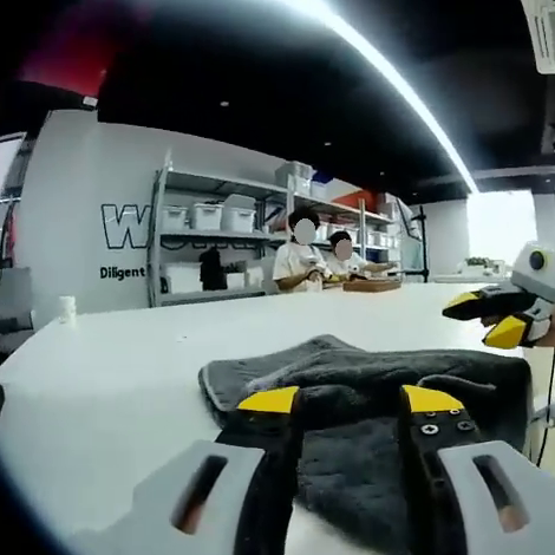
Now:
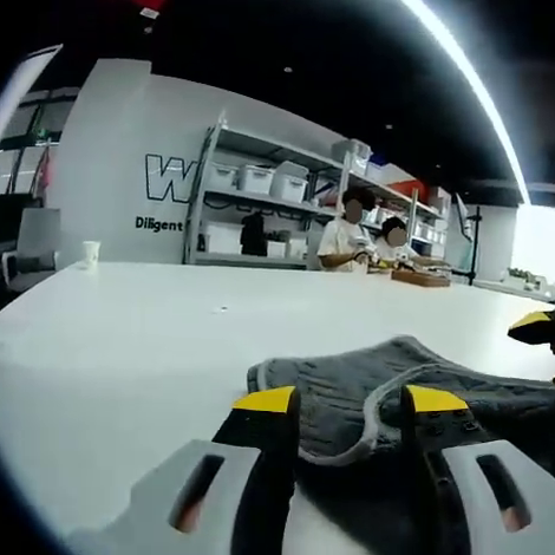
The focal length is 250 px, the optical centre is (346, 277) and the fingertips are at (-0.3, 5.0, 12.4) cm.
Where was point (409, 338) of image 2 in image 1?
[326, 336]
